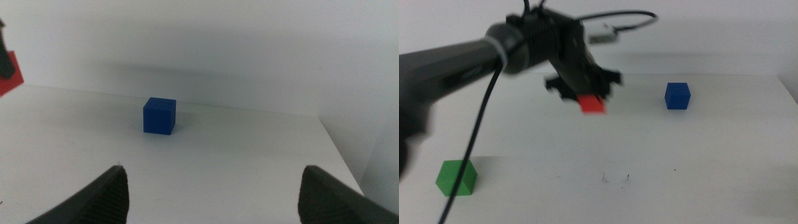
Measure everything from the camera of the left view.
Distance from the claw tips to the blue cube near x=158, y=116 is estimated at 388 mm.
